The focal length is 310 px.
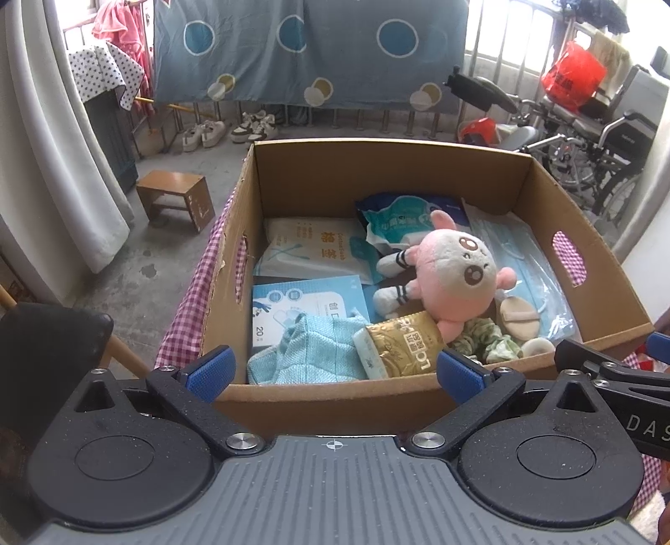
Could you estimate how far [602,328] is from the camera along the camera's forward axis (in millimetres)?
248

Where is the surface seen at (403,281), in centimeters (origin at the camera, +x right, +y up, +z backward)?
(7.2, -0.5, -33.4)

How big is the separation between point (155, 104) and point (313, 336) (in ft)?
6.352

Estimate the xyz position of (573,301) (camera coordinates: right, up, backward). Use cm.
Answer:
(28.6, -3.0, -30.1)

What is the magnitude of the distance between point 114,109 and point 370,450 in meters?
1.511

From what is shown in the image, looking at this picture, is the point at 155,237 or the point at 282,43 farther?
the point at 282,43

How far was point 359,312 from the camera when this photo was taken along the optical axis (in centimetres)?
30.7

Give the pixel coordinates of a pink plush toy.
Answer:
[454, 268]

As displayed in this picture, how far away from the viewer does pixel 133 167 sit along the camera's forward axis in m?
1.222

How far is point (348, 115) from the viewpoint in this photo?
5.271 feet

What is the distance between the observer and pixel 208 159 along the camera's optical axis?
4.710ft

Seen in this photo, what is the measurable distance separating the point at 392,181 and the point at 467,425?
13.71 inches

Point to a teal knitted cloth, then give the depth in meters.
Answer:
(310, 352), 0.240 meters

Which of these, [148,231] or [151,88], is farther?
[151,88]

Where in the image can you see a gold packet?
[398, 344]

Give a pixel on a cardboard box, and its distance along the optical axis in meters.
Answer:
(377, 172), 0.364 meters

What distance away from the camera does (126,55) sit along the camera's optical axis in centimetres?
87.5

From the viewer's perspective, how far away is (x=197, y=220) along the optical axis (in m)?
1.017

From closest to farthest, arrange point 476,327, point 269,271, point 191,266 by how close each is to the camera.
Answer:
1. point 476,327
2. point 269,271
3. point 191,266

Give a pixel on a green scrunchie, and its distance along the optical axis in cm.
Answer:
(486, 342), 27.9 cm

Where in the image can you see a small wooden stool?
[176,197]

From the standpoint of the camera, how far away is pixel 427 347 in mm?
260

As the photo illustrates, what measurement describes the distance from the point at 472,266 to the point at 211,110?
185.6cm
